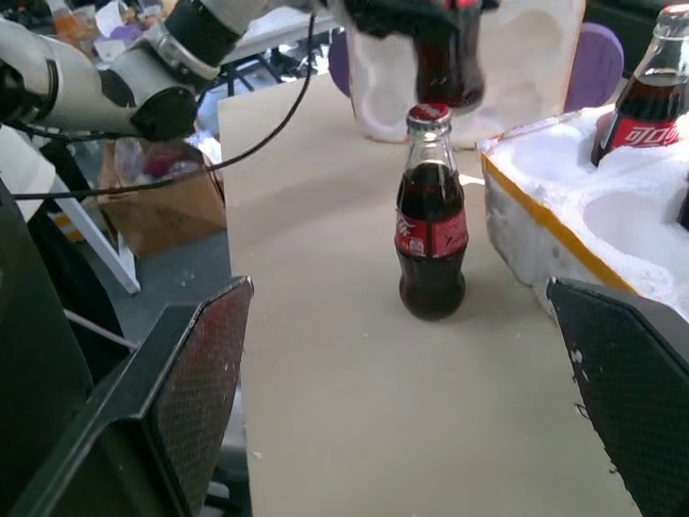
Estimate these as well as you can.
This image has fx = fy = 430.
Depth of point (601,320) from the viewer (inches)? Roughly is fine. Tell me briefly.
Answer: From where the picture was taken, point (601,320) is about 3 inches away.
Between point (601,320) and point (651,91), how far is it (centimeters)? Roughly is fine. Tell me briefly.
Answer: A string stretched from point (651,91) to point (601,320) would measure 32 centimeters.
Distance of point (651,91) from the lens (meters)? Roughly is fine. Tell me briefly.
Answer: Along the camera's viewing axis, point (651,91) is 0.31 meters out.
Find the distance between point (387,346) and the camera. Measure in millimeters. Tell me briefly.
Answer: The distance between the lens and point (387,346) is 362 millimeters.
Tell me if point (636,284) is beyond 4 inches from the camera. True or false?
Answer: True
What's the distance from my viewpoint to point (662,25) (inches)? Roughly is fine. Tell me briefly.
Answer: Seen from the camera, point (662,25) lies at a depth of 12 inches.
